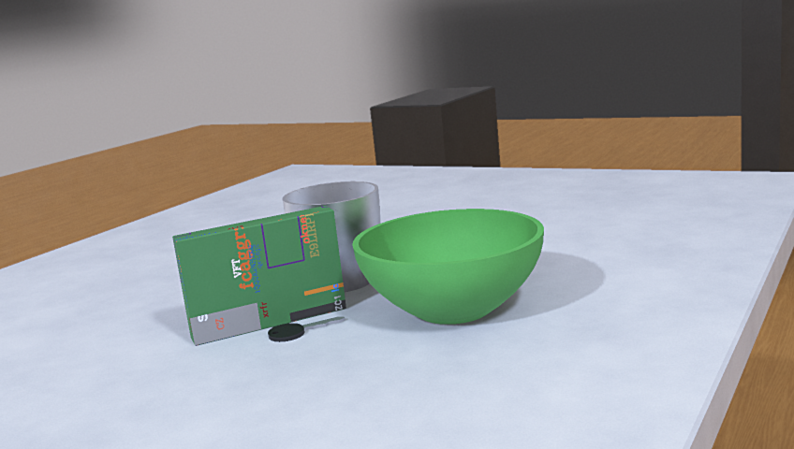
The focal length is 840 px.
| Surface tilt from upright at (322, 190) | 2 deg |
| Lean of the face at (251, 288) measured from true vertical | 0 deg |
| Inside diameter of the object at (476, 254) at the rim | 113mm |
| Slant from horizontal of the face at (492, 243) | 60 deg |
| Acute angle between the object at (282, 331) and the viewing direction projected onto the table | 79 deg |
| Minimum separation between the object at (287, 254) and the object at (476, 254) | 14mm |
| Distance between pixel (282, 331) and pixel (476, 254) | 143mm |
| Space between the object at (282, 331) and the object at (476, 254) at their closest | 30mm |
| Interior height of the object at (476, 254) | 48mm |
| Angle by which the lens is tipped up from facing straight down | 75 deg |
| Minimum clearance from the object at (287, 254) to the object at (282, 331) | 6mm |
